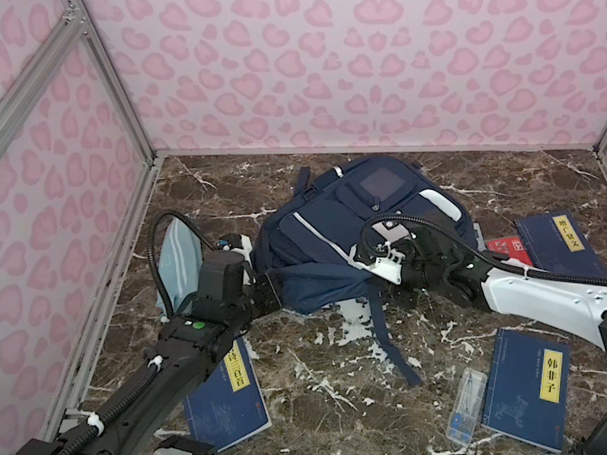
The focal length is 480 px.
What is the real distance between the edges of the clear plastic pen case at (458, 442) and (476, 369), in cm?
12.6
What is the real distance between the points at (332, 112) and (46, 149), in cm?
61.1
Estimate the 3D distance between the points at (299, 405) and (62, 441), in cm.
45.9
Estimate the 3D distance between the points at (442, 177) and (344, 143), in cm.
27.2
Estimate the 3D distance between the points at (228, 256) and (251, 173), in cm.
51.4
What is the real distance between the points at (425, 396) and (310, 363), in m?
0.21
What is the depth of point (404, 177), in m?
1.11
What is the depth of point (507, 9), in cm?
98.2
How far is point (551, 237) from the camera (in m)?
1.05
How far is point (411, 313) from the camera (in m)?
0.95
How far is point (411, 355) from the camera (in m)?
0.89
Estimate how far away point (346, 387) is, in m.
0.85
